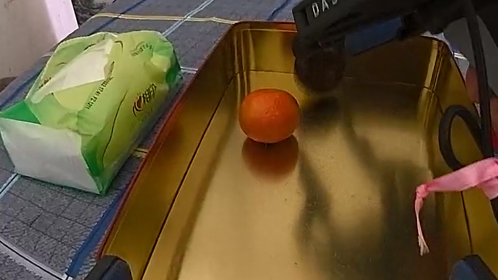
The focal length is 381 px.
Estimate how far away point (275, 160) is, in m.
0.245
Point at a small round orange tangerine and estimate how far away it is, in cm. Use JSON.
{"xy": [269, 115], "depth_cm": 23.5}
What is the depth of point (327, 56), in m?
0.270
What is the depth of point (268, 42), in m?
0.302
